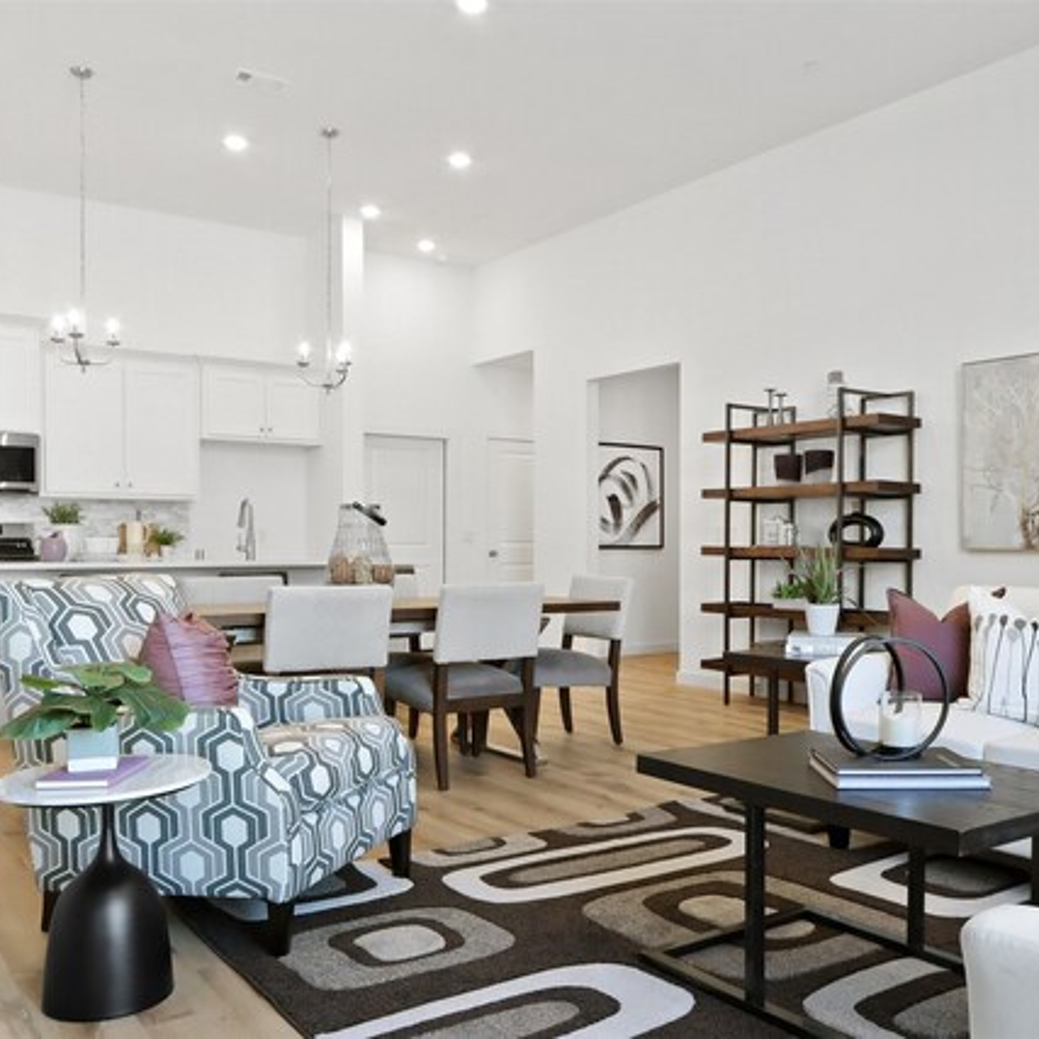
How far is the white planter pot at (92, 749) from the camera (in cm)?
220.7
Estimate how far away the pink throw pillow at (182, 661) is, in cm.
269.3
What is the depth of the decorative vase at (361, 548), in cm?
465.6
